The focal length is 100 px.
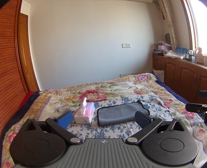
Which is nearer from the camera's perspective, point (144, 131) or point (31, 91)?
point (144, 131)

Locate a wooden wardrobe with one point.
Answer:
(10,64)

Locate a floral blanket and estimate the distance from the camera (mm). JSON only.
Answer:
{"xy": [116, 87], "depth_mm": 987}

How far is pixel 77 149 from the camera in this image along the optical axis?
0.050 m

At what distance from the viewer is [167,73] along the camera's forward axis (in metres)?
1.426

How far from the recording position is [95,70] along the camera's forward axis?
1.817 m

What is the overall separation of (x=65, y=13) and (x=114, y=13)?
94.1cm

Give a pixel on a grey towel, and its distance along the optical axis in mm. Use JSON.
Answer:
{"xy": [121, 114], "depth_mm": 557}

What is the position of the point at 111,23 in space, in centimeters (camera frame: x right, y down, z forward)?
(12.6, -123.6, 148.2)

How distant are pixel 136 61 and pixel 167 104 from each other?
141.1 centimetres

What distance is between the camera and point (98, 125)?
19.51 inches

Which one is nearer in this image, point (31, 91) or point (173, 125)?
point (173, 125)

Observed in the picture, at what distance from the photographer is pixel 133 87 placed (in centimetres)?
93.4

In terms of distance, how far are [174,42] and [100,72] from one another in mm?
1573

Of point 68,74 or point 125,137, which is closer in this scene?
point 125,137

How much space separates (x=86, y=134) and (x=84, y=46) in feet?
5.156

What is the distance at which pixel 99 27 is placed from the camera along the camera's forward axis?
4.926 feet

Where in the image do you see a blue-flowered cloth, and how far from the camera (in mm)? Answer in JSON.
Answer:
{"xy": [107, 130], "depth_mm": 454}

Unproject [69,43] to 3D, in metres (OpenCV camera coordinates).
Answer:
(-0.643, -0.851, 1.552)

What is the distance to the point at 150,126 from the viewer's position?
7.8 cm

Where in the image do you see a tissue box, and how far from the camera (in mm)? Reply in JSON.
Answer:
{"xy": [84, 113], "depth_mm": 523}

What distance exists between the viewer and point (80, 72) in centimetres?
180.3
